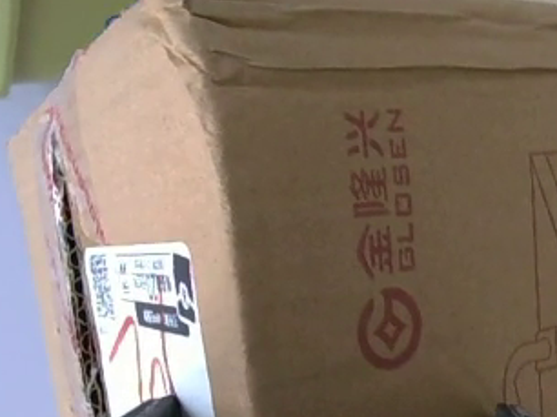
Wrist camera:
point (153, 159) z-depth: 13.6 cm
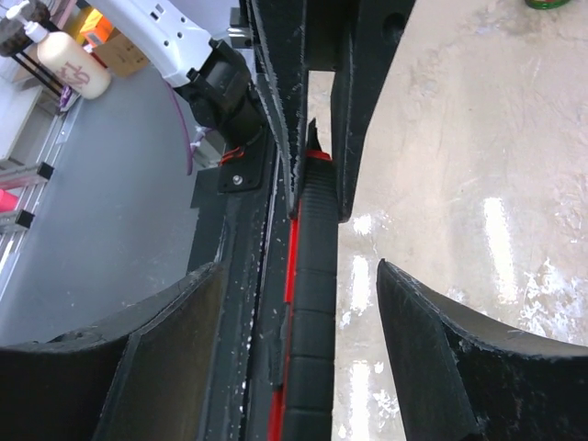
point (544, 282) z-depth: 33.1 cm
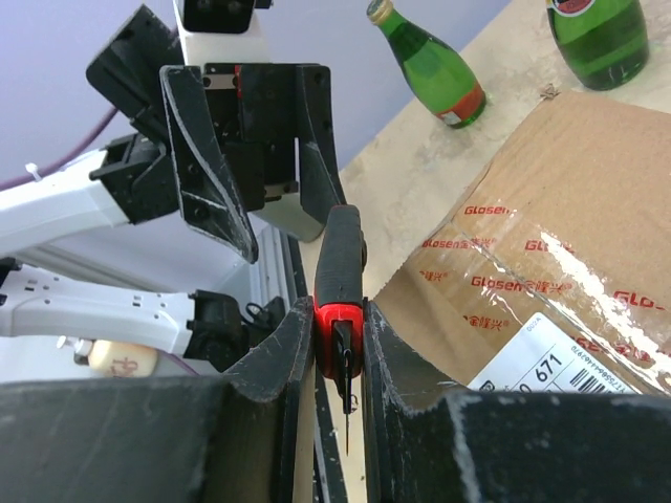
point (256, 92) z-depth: 27.3 cm
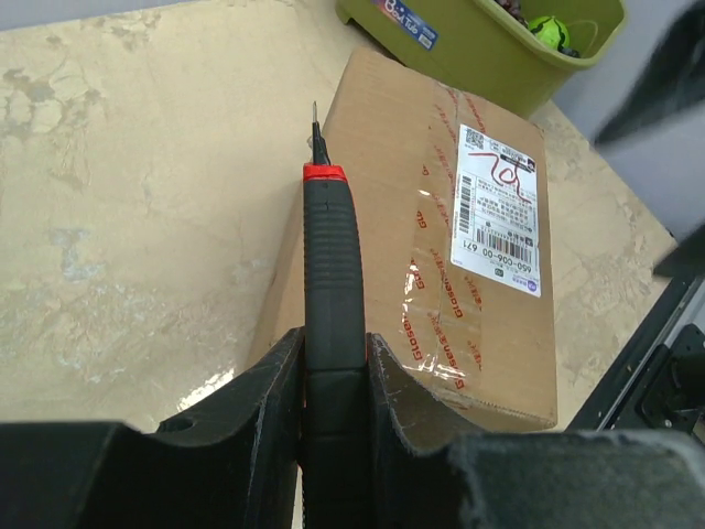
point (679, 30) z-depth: 21.2 cm
